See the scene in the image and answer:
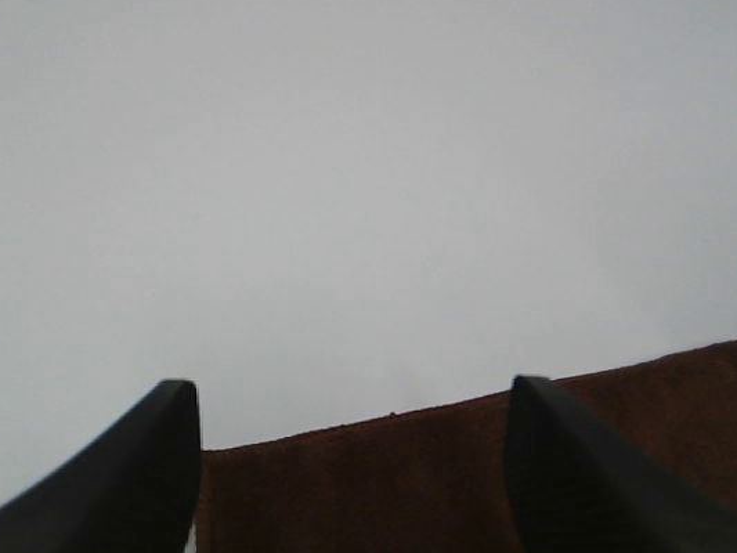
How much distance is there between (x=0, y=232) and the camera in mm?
316

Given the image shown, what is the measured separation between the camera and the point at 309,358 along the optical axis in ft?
0.891

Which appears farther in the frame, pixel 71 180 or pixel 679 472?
pixel 71 180

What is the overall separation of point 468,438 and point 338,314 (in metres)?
0.076

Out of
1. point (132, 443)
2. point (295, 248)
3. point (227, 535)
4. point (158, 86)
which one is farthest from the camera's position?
point (158, 86)

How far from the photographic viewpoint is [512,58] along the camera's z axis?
481 millimetres

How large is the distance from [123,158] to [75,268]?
8.8 centimetres

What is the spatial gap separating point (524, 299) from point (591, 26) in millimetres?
323

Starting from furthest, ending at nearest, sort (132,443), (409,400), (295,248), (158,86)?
1. (158,86)
2. (295,248)
3. (409,400)
4. (132,443)

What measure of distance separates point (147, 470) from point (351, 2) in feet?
1.695

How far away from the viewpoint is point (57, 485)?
83mm

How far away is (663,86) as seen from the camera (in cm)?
46.0

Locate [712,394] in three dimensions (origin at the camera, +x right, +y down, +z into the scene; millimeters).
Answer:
(131, 45, 268)

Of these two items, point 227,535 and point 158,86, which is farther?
point 158,86

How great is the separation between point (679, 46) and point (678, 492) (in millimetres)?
507

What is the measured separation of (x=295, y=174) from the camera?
36.3 cm

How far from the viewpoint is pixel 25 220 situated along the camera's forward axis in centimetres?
32.4

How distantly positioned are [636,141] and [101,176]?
0.993 ft

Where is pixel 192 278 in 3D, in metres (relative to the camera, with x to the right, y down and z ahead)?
(-0.078, 0.001, 0.302)

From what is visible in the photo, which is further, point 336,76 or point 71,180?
point 336,76

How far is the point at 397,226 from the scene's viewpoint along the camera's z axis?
33.6 centimetres

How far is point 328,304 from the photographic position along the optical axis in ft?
0.964

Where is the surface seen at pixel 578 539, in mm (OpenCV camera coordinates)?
(28, 35, 93)
